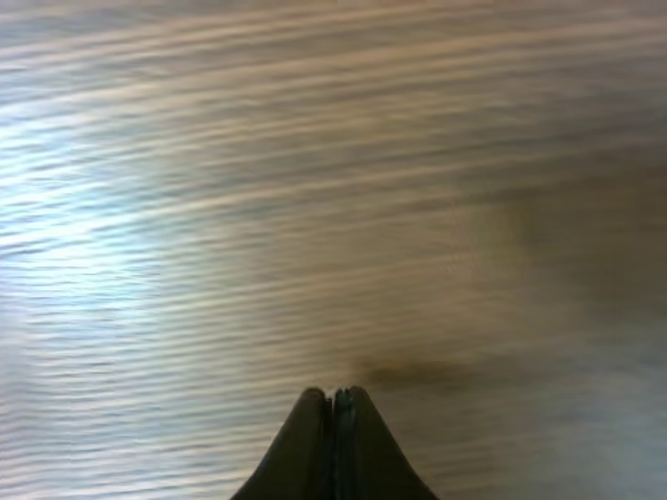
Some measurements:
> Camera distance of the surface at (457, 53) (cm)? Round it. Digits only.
11
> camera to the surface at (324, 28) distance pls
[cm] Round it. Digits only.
11
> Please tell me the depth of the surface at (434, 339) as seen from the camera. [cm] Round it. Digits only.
11
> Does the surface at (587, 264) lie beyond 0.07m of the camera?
Yes.
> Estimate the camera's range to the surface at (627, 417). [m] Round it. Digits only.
0.12
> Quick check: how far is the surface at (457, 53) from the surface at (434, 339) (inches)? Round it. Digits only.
3
